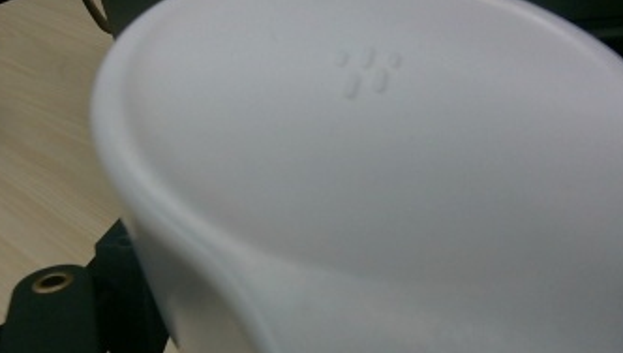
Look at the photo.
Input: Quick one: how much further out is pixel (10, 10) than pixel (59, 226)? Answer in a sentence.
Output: How much farther pixel (10, 10) is than pixel (59, 226) from the camera: 19.7 cm.
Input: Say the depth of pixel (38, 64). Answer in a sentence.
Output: Relative to the camera, pixel (38, 64) sits at a depth of 34.6 cm.
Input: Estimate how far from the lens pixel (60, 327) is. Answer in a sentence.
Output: From the viewpoint of this photo, pixel (60, 327) is 6.0 cm away.
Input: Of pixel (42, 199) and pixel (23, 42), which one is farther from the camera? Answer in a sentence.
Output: Comparing pixel (42, 199) and pixel (23, 42), the more distant object is pixel (23, 42).
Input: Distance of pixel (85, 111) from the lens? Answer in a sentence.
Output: The distance between the lens and pixel (85, 111) is 30.1 cm.
